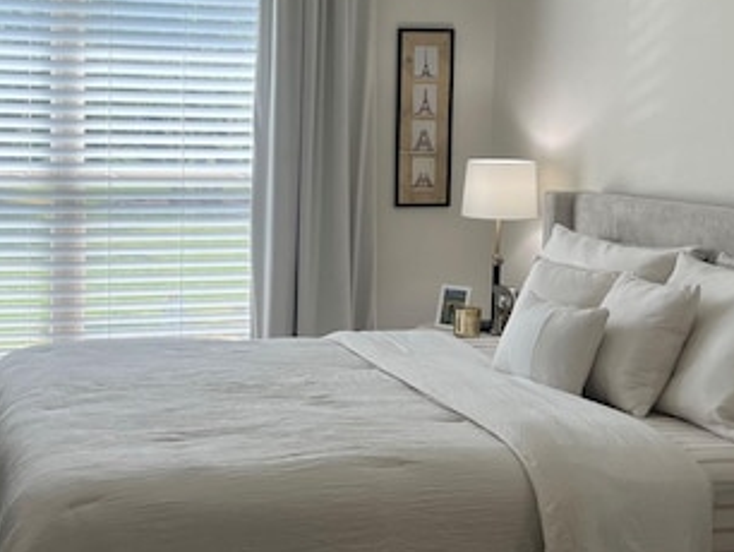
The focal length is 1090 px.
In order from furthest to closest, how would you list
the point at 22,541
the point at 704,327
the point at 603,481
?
the point at 704,327, the point at 603,481, the point at 22,541

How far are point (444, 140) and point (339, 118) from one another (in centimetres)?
56

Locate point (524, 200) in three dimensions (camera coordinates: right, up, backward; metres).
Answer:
(0.59, 0.29, -4.28)

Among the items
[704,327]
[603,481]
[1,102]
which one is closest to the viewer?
[603,481]

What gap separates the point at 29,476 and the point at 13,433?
0.35m

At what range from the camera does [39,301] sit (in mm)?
4295

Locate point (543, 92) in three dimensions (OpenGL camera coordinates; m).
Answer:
(0.70, 0.74, -4.48)

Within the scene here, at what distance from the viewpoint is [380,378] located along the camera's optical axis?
3133 millimetres

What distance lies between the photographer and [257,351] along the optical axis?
337 centimetres

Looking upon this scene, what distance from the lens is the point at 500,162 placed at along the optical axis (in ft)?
14.0

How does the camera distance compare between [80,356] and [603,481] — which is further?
[80,356]

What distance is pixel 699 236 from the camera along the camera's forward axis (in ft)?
11.4

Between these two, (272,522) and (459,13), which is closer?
(272,522)

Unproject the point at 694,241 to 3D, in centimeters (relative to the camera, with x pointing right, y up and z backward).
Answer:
(98, 11, -349)

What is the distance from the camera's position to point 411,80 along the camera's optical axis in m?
4.68

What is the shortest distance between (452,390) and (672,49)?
1.54m

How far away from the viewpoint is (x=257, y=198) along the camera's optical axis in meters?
4.46

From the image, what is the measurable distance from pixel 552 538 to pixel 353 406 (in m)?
0.66

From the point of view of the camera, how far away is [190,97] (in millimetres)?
4417

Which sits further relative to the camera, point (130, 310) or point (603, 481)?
point (130, 310)

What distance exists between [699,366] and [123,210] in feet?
7.84

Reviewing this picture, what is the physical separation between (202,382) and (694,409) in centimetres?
125

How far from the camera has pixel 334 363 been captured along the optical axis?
3294 mm
